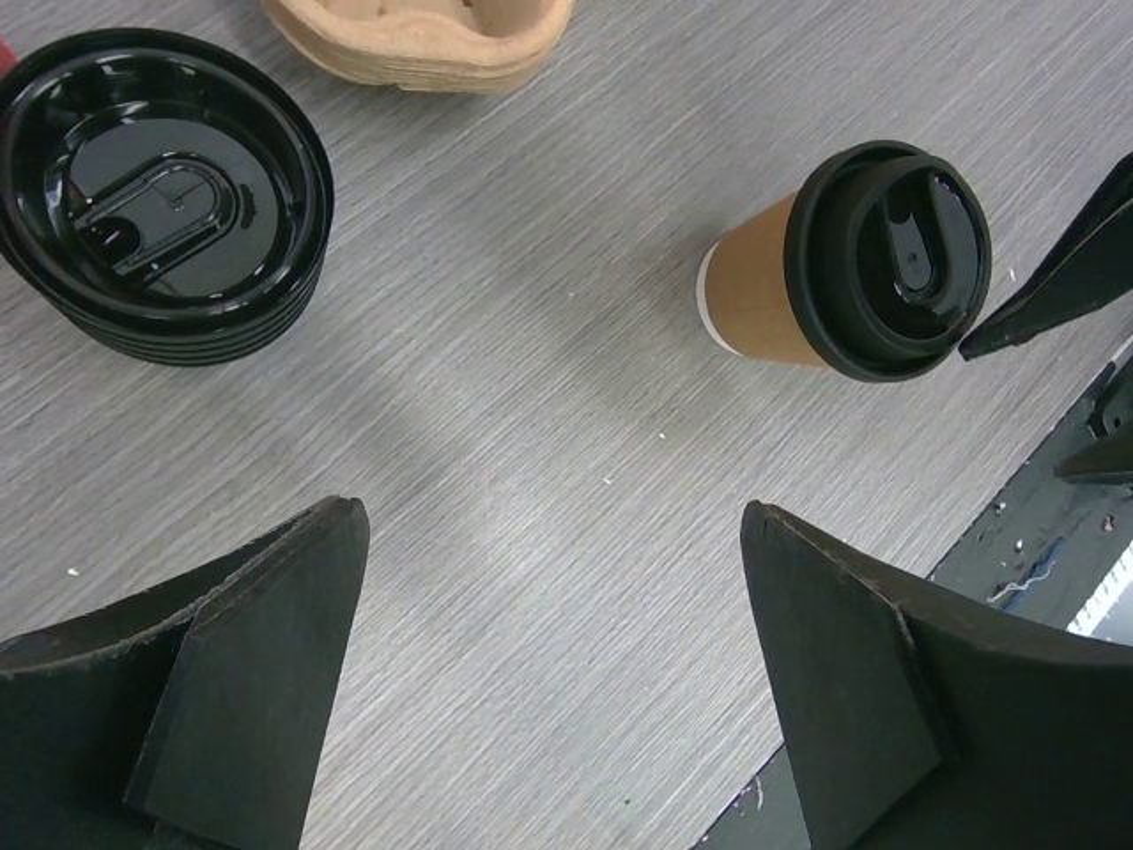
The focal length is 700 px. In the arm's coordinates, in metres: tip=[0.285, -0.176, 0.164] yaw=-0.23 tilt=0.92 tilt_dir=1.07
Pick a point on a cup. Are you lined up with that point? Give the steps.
Cup: pixel (859, 275)
Going straight down, the gripper lands at: (434, 471)
Offset right in the image ≈ 0.129 m
Offset up in the image ≈ 0.071 m
Image right, in the arm's axes = (cos(yaw), sin(yaw)) = (cos(-0.23), sin(-0.23)) = (0.974, -0.228)
Image up, in the arm's axes = (-sin(yaw), cos(yaw)) = (0.228, 0.974)
Move = offset right * image right + offset up * image up = 0.129 * (0.974, -0.228) + 0.071 * (0.228, 0.974) = (0.142, 0.040) m
Target = tip + move = (0.285, -0.176) + (0.142, 0.040) = (0.427, -0.136) m
Distance to move = sqrt(0.142^2 + 0.040^2) = 0.148 m
Lined up (within 0.02 m)? 0.148 >= 0.02, so no
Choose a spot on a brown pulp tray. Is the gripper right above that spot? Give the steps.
Brown pulp tray: pixel (418, 45)
Going straight down, the gripper lands at: (434, 471)
Offset right in the image ≈ -0.017 m
Offset up in the image ≈ 0.140 m
Image right, in the arm's axes = (cos(yaw), sin(yaw)) = (cos(-0.23), sin(-0.23)) = (0.974, -0.228)
Image up, in the arm's axes = (-sin(yaw), cos(yaw)) = (0.228, 0.974)
Move = offset right * image right + offset up * image up = -0.017 * (0.974, -0.228) + 0.140 * (0.228, 0.974) = (0.015, 0.140) m
Target = tip + move = (0.285, -0.176) + (0.015, 0.140) = (0.300, -0.036) m
Distance to move = sqrt(0.015^2 + 0.140^2) = 0.141 m
Lined up (within 0.02 m)? 0.141 >= 0.02, so no
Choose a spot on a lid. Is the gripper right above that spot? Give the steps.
Lid: pixel (167, 195)
Going straight down, the gripper lands at: (434, 471)
Offset right in the image ≈ -0.089 m
Offset up in the image ≈ 0.088 m
Image right, in the arm's axes = (cos(yaw), sin(yaw)) = (cos(-0.23), sin(-0.23)) = (0.974, -0.228)
Image up, in the arm's axes = (-sin(yaw), cos(yaw)) = (0.228, 0.974)
Move = offset right * image right + offset up * image up = -0.089 * (0.974, -0.228) + 0.088 * (0.228, 0.974) = (-0.067, 0.106) m
Target = tip + move = (0.285, -0.176) + (-0.067, 0.106) = (0.218, -0.070) m
Distance to move = sqrt((-0.067)^2 + 0.106^2) = 0.125 m
Lined up (within 0.02 m)? 0.125 >= 0.02, so no
